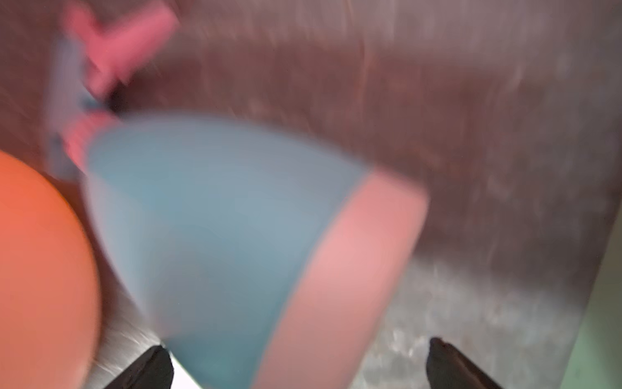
Query: Say how far the spot at (83, 335) is from the spot at (537, 109). Give it in inches.
Result: About 10.1 inches.
Query: Quick sanity check: the spot at (493, 235) more than 2.2 inches out from the camera?
Result: yes
Query: What depth does the camera see the spot at (518, 63) at, in inches?
Result: Close to 5.3 inches.
Query: I'm trying to tell which is farther from the camera, the spot at (157, 385) or the spot at (83, 335).
Result: The spot at (83, 335), I'd say.
Query: For the log: distance between the spot at (493, 235) and the spot at (518, 63), in inches?
Result: That's roughly 2.9 inches.
